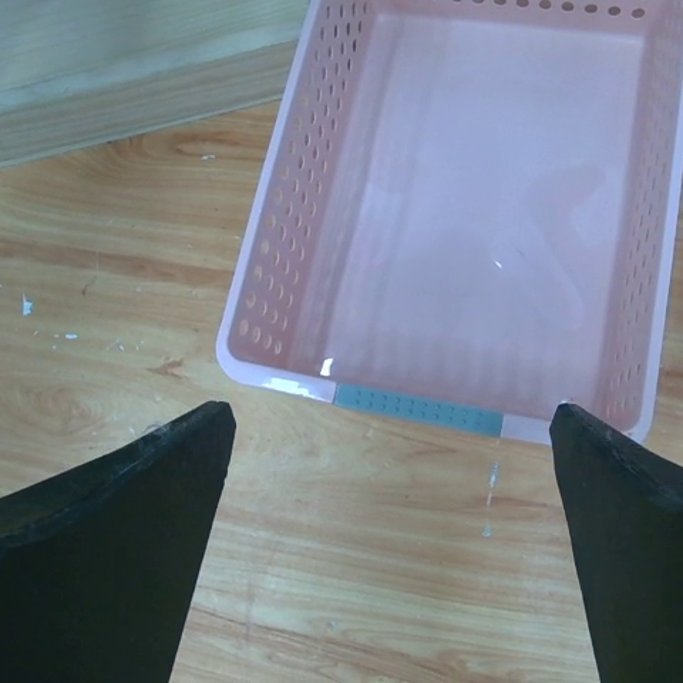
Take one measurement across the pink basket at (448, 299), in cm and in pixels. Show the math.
Actual size: about 20.7 cm
Edges: (262, 177), (674, 228)
Size in the image = sqrt((674 - 262)^2 + (228 - 177)^2) = 415 px
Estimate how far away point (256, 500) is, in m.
0.365
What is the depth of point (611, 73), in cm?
40.0
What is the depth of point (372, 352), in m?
0.376
